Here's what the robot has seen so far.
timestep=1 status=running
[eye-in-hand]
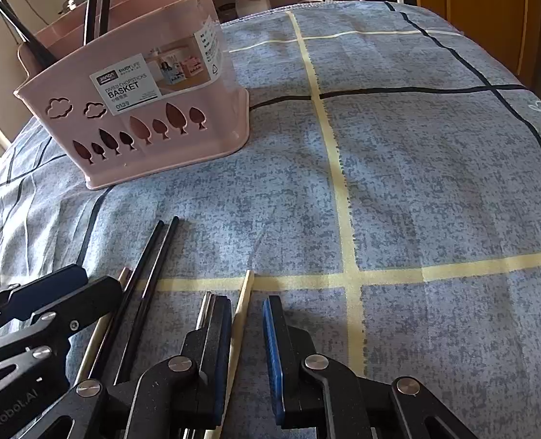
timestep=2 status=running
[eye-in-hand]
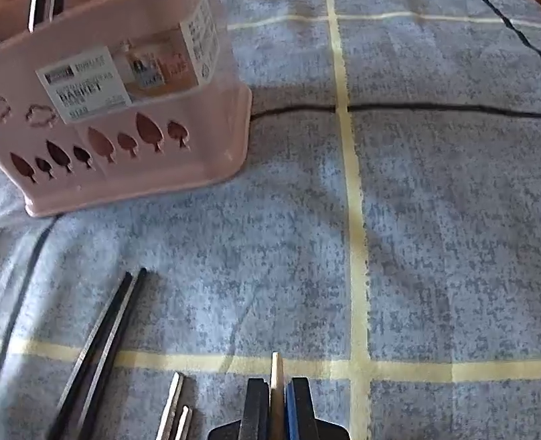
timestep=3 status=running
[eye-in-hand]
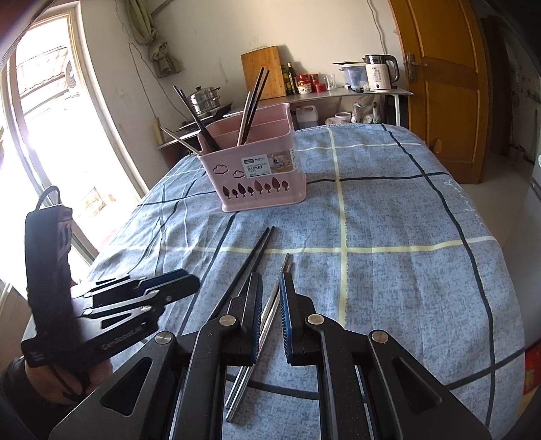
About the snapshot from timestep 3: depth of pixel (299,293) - 20.3 cm
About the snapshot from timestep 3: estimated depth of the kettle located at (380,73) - 80.4 cm
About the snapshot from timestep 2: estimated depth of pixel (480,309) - 13.7 cm
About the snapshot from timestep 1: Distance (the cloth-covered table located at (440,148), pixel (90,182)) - 26.2 cm
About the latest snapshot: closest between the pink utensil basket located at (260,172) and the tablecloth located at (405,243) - the tablecloth
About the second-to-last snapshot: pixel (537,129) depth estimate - 19.7 cm
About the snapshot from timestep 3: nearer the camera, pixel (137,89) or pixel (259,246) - pixel (259,246)
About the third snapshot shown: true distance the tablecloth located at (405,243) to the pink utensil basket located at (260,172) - 22.0 cm
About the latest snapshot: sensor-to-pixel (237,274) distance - 24.6 cm
